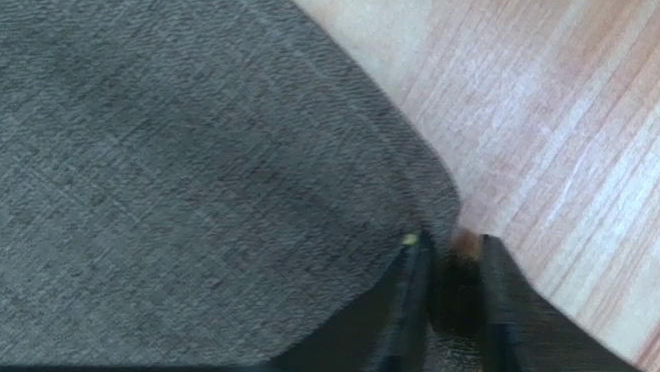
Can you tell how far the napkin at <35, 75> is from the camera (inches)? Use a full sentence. From where the picture was taken, the napkin at <35, 75> is about 6.1 in away.
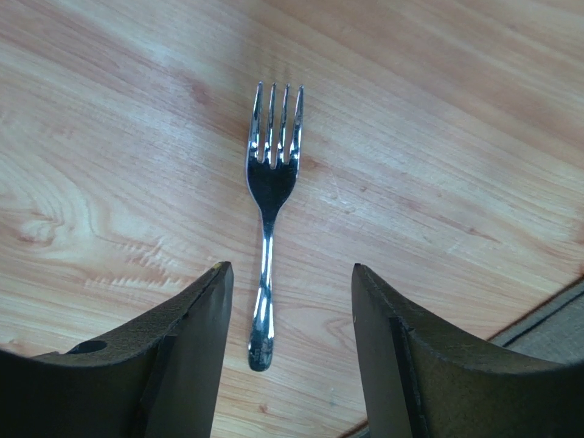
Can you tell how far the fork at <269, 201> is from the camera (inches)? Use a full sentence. From where the picture was taken, the fork at <269, 201> is about 7.3 in away.
